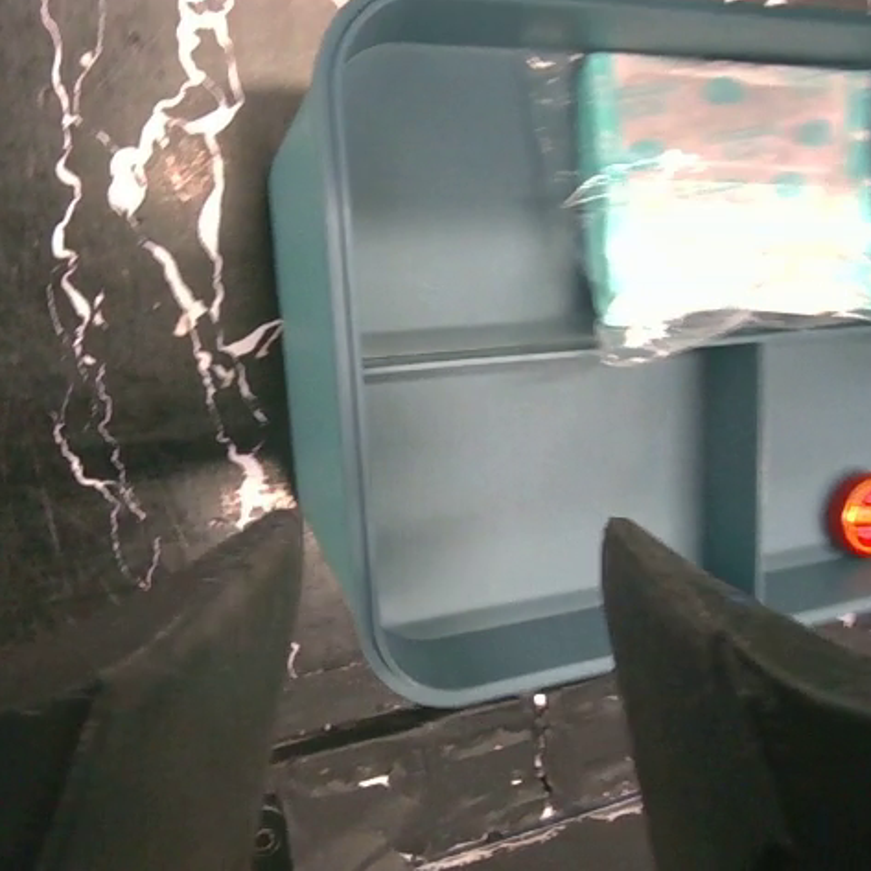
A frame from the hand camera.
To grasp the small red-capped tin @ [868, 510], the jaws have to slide right.
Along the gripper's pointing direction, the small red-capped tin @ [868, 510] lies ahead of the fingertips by 5.4 cm.
